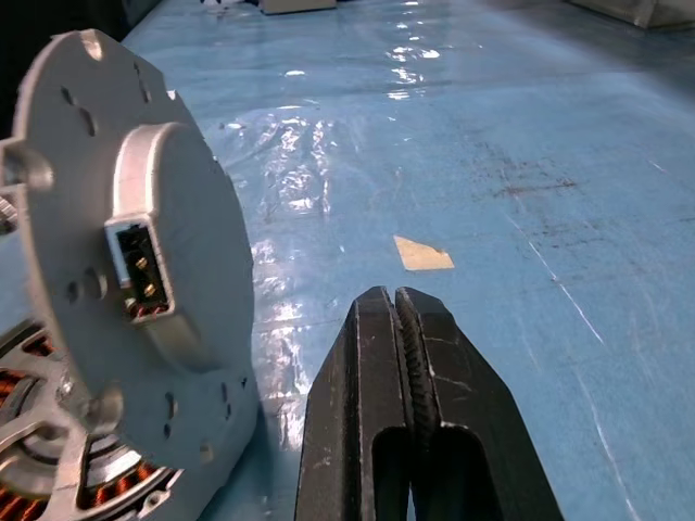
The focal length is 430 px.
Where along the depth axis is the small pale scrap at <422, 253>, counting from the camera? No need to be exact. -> Depth: 22 centimetres.
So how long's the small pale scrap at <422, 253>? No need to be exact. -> 3 centimetres end to end.
